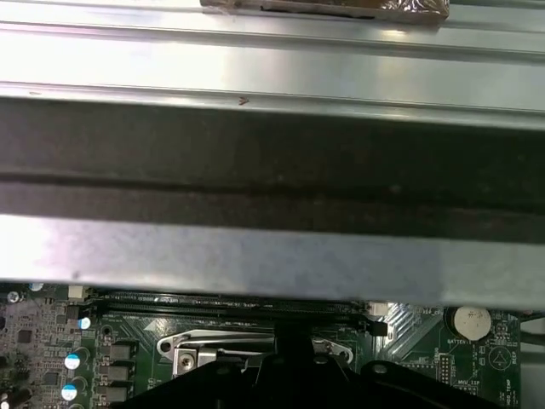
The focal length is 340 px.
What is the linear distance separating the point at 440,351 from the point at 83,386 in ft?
0.62

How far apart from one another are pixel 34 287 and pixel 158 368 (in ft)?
0.26

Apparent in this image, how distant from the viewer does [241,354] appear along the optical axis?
17.5 centimetres

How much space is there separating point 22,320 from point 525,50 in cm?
34.4

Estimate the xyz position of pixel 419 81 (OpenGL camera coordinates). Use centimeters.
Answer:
(9.7, 8.3, -21.9)

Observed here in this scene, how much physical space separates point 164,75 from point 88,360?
0.566 ft

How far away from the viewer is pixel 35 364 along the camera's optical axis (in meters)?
0.17

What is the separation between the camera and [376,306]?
0.16 meters

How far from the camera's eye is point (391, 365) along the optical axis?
0.11 meters

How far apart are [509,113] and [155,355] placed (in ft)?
0.86

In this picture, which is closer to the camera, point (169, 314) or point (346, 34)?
point (169, 314)

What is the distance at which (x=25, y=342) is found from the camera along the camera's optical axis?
0.17 m

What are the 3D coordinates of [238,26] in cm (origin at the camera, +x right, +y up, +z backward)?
(-2.1, 11.8, -21.8)

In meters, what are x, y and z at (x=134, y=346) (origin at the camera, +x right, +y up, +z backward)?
(-0.071, -0.073, -0.176)

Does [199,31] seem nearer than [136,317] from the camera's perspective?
No

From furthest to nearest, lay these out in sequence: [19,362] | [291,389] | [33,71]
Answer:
[33,71]
[19,362]
[291,389]

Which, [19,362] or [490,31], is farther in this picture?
[490,31]

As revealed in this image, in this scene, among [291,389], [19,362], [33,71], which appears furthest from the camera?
[33,71]

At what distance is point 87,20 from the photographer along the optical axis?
0.22 meters

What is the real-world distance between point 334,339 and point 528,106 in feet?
0.64

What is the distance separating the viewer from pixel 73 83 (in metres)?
0.21

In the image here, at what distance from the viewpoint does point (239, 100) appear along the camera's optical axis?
0.22m

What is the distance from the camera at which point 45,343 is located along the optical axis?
0.577 feet
